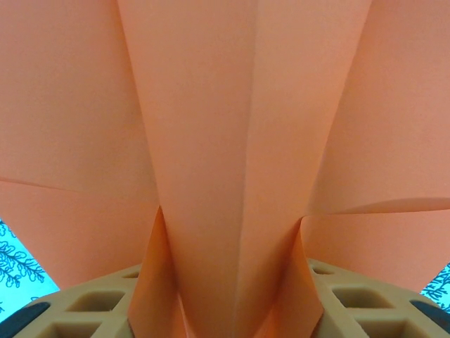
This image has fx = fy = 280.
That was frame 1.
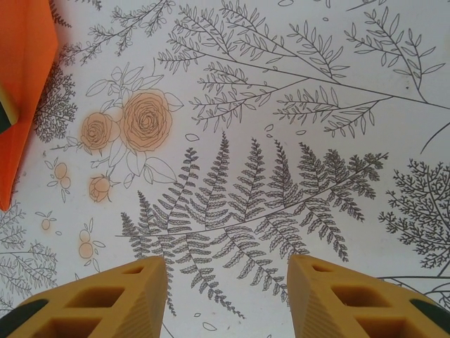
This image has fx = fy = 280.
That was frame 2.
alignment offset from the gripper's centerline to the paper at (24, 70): left by 154 millimetres and up by 46 millimetres
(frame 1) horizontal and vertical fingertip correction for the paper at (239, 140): right by 3 millimetres and up by 46 millimetres
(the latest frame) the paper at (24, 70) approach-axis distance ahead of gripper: 152 millimetres
